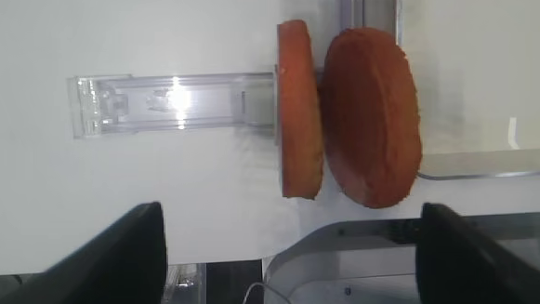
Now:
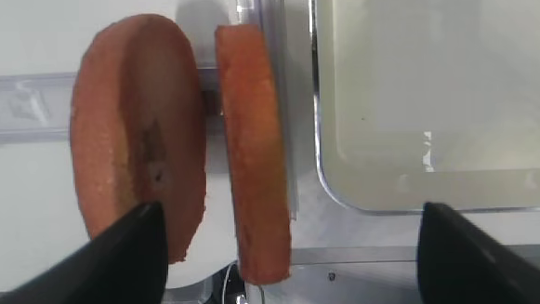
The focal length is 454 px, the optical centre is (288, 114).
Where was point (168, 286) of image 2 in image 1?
[256, 258]
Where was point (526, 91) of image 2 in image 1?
[536, 90]
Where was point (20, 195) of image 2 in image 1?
[142, 177]
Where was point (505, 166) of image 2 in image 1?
[523, 148]
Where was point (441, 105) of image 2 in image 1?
[476, 101]
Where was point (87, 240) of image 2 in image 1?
[193, 217]
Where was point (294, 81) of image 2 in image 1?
hidden
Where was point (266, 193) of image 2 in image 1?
[409, 125]
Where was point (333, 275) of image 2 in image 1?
[349, 290]
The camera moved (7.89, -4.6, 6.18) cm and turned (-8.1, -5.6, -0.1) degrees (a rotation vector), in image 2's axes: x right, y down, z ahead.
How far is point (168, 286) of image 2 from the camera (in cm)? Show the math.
Match in image 1: (256, 258)
Lens distortion: small
With the camera's turn undone = (256, 258) rotated by (8.1, 5.6, 0.1) degrees = (301, 190)
Parallax in x = 301 - 168 = 133 px
Pixels from centre = 301 - 288 = 13 px
Depth = (focal length · move right - pixels from centre · move ahead) / parallax = (454 · 7.89 - 13 · 6.18) / 133 = (3582.06 - 80.34) / 133 = 3501.72 / 133 = 26.3 cm
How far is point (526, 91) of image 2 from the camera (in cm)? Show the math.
Match in image 1: (536, 90)
Lens distortion: small
With the camera's turn undone = (536, 90) rotated by (8.1, 5.6, 0.1) degrees = (603, 22)
Parallax in x = 603 - 526 = 77 px
Pixels from centre = 603 - 288 = 315 px
Depth = (focal length · move right - pixels from centre · move ahead) / parallax = (454 · 7.89 - 315 · 6.18) / 77 = (3582.06 - 1946.7) / 77 = 1635.36 / 77 = 21.2 cm
